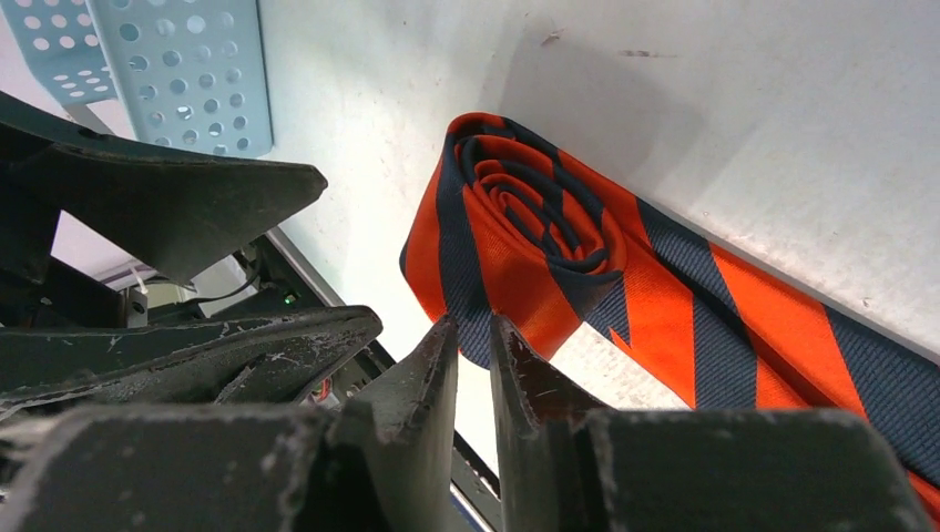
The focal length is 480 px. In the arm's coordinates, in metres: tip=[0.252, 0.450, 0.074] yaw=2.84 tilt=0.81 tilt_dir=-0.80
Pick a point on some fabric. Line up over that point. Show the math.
Fabric: pixel (540, 246)
Going straight down, the gripper lands at: (472, 323)
Error right in the image ≈ 0.008 m
Error up in the image ≈ 0.021 m
Image right, in the arm's axes = (cos(yaw), sin(yaw)) = (cos(2.84), sin(2.84)) = (-0.955, 0.297)
Image up, in the arm's axes = (-sin(yaw), cos(yaw)) = (-0.297, -0.955)
Move = error right × image right + error up × image up = 0.008 × (-0.955, 0.297) + 0.021 × (-0.297, -0.955) = (-0.014, -0.018) m
Goal = tip + move = (0.252, 0.450) + (-0.014, -0.018) = (0.238, 0.432) m
Distance to move = √((-0.014)² + (-0.018)²) = 0.023 m
Lined up already (within 0.02 m)? 0.023 ≥ 0.02, so no
